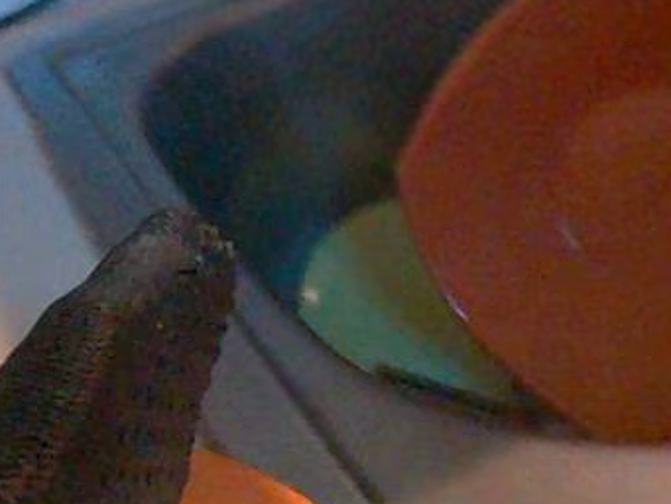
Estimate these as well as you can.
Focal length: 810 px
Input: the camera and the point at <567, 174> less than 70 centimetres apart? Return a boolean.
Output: true
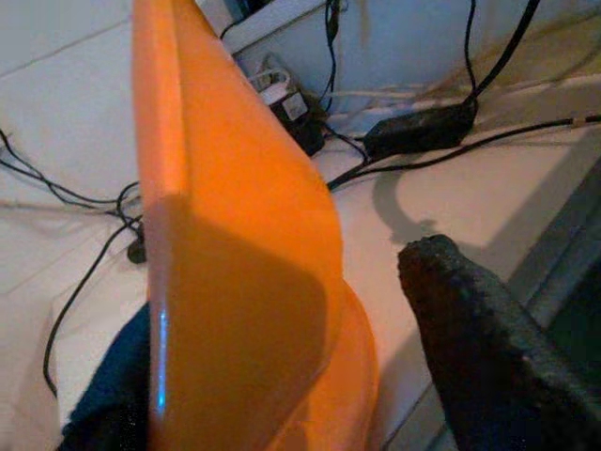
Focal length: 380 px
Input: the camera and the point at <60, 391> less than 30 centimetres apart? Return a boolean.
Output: false
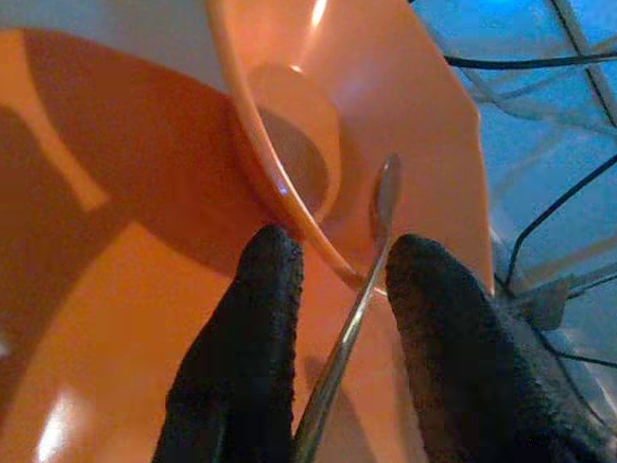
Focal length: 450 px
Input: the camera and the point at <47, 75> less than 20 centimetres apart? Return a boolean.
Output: true
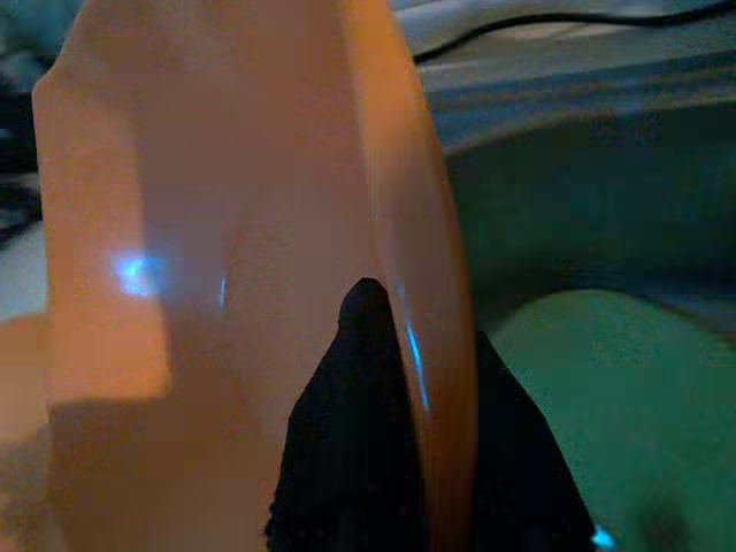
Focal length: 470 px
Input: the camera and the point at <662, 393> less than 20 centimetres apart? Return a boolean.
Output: false
